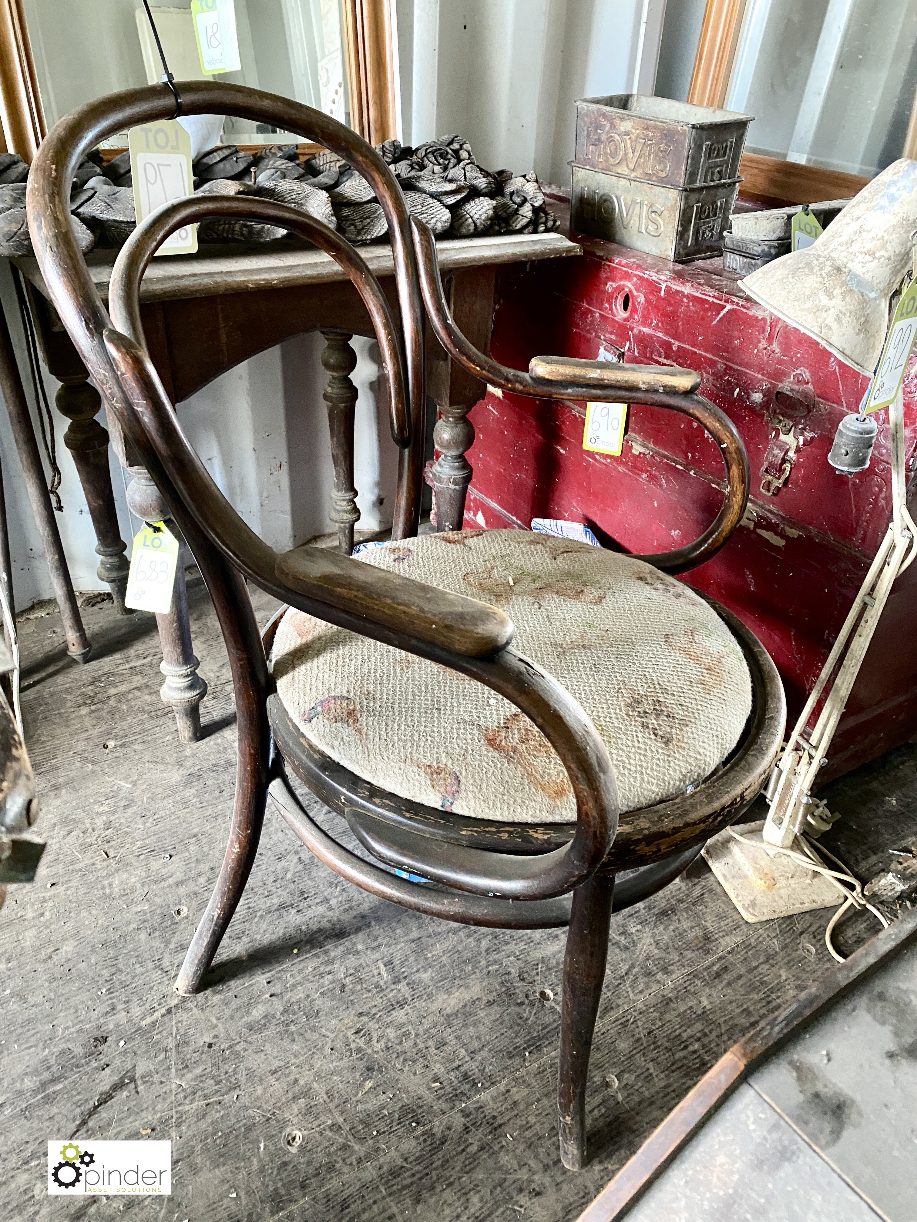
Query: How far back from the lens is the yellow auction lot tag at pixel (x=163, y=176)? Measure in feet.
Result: Approximately 3.5ft
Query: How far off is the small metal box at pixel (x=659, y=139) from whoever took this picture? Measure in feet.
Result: Approximately 4.0ft
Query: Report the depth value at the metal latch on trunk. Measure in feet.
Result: Approximately 3.9ft
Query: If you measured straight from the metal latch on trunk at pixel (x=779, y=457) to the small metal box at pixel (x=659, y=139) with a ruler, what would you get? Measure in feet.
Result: Approximately 1.3ft
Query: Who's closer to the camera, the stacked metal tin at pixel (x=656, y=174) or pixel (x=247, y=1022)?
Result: Pixel (x=247, y=1022)
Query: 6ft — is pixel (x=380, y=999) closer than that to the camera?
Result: Yes
